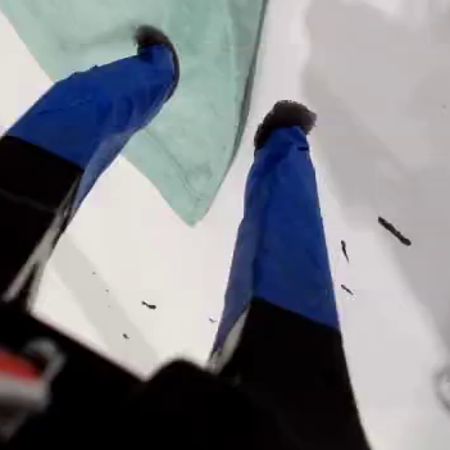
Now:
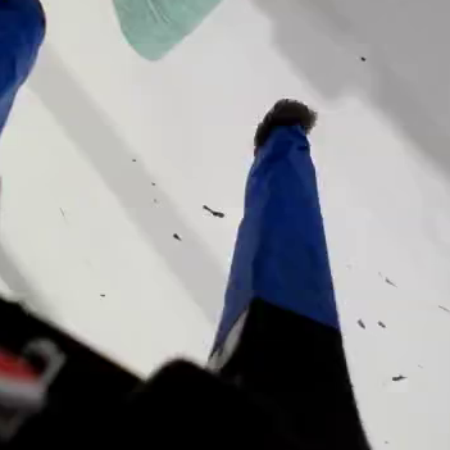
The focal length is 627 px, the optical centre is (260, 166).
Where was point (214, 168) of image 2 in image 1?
[134, 242]
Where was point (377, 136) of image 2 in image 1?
[233, 191]
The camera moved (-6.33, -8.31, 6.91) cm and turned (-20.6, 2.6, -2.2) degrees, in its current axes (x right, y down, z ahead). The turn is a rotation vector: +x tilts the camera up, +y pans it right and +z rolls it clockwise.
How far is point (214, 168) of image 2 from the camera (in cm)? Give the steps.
Match in image 1: (134, 242)
Lens distortion: small
With the camera's turn undone = (134, 242) rotated by (20.6, -2.6, 2.2) degrees = (102, 7)
Shift in y = 7 - 168 = -161 px
Pixels from centre = 7 - 166 = -159 px
Depth = (focal length * move down - pixels from centre * move ahead) / shift = (627 * (-8.31) - (-159) * 6.91) / (-161) = (-5210.37 - (-1098.69)) / (-161) = -4111.68 / (-161) = 25.5 cm
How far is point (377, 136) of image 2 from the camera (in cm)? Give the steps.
Match in image 1: (233, 191)
Lens distortion: small
With the camera's turn undone = (233, 191) rotated by (20.6, -2.6, 2.2) degrees = (205, -44)
Shift in y = -44 - 136 = -180 px
Pixels from centre = -44 - 166 = -210 px
Depth = (focal length * move down - pixels from centre * move ahead) / shift = (627 * (-8.31) - (-210) * 6.91) / (-180) = (-5210.37 - (-1451.1)) / (-180) = -3759.27 / (-180) = 20.9 cm
